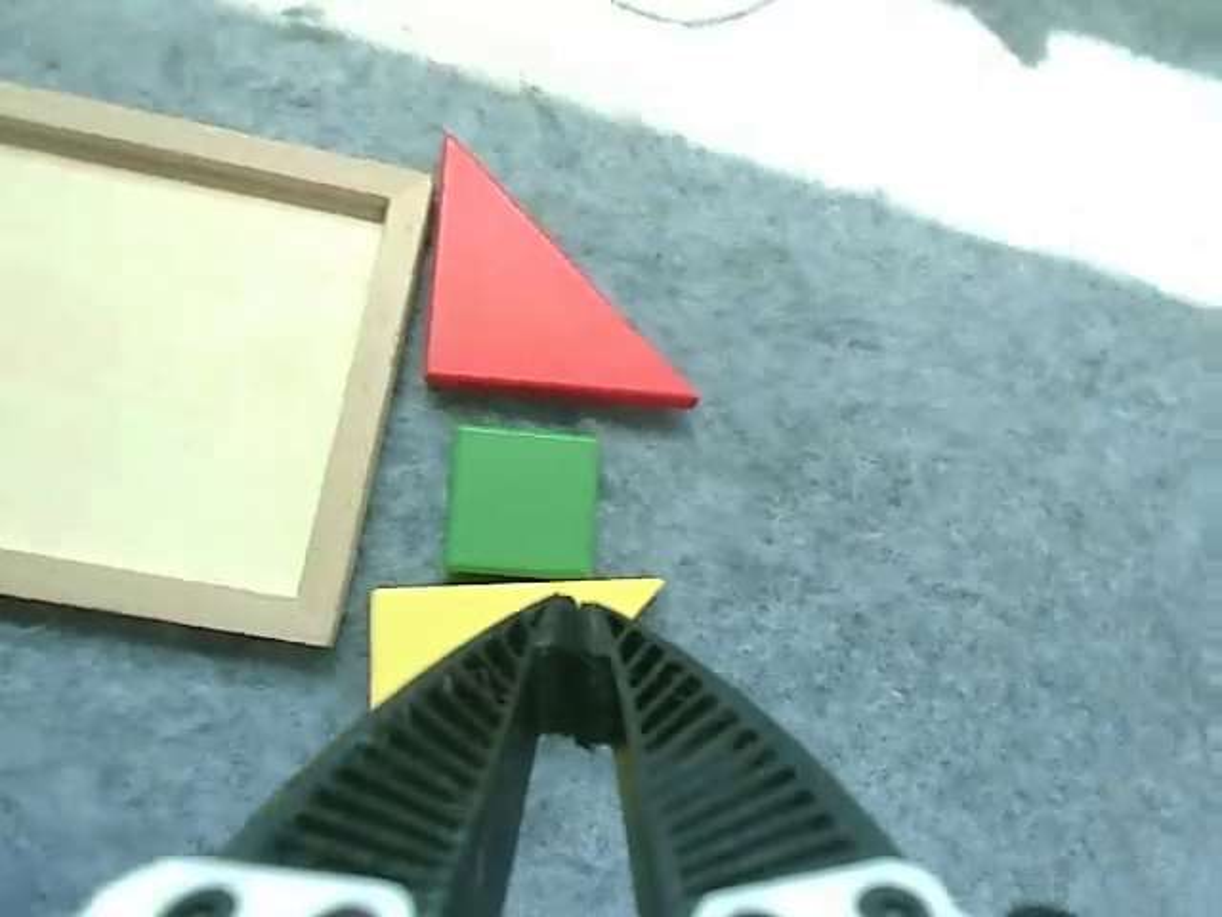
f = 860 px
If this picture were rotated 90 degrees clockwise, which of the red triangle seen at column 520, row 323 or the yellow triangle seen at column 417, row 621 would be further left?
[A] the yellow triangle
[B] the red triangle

A

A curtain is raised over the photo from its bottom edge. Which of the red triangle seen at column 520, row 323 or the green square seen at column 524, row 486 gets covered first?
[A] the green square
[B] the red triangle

A

